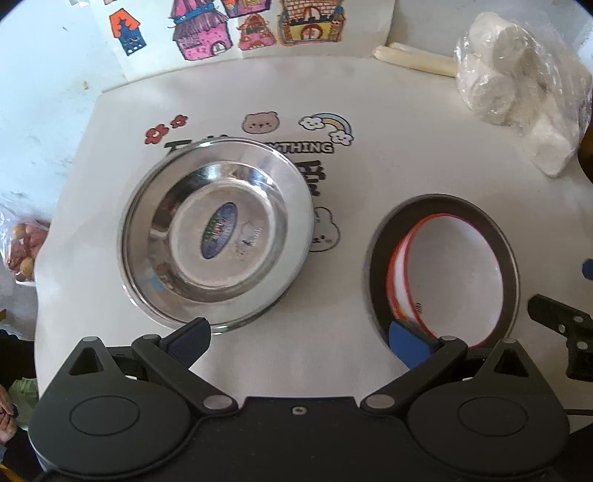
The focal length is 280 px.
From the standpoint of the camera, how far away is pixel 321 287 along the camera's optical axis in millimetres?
218

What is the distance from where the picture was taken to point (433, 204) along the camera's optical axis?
0.590 feet

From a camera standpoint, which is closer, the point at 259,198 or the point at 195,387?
the point at 195,387

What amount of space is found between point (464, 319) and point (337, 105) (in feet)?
0.817

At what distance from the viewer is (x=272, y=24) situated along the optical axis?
0.256 metres

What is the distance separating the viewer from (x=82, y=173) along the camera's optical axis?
26.5 centimetres

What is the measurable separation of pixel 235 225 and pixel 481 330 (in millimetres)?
206

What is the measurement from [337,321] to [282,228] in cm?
8.4

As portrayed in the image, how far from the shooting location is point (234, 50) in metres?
0.292

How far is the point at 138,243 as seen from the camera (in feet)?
0.684

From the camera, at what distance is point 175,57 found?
0.286 meters

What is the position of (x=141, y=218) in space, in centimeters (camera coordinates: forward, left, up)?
(21.4, 14.0, 3.4)

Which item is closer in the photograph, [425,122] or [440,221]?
[440,221]

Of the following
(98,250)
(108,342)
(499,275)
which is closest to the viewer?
(499,275)

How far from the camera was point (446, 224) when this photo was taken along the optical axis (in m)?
0.167

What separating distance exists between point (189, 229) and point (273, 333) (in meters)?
0.114

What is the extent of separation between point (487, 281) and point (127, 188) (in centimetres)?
34.7

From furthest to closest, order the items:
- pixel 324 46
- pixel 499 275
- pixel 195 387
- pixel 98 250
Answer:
pixel 324 46
pixel 98 250
pixel 499 275
pixel 195 387

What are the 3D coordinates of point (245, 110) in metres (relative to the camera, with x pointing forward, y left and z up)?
(0.276, 0.061, 0.165)

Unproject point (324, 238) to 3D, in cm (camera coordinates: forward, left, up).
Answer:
(23.1, -2.1, 1.5)

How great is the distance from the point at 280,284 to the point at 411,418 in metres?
0.145

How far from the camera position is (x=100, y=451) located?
0.034 m

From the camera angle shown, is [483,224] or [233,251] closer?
[483,224]
